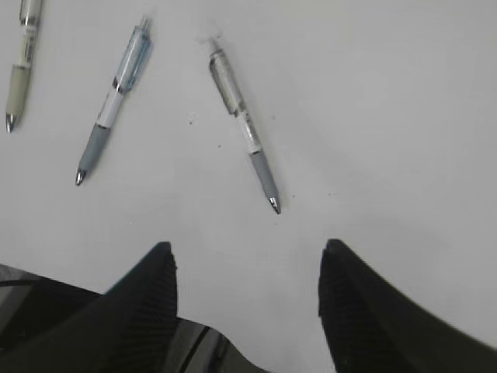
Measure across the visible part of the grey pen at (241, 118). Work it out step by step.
Real size: about 14.9 cm
Opposite edges: (209, 42), (281, 213)
Size in the image = sqrt((281 - 209)^2 + (213 - 42)^2) = 186 px
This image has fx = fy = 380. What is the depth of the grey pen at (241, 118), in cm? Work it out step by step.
Depth = focal length * real size / size in the image = 380 * 14.9 / 186 = 30.4 cm
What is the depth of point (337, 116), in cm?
30.5
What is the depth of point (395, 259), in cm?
32.1
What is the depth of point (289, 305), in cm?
33.2
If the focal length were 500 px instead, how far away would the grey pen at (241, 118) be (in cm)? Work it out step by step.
Depth = focal length * real size / size in the image = 500 * 14.9 / 186 = 40.1 cm
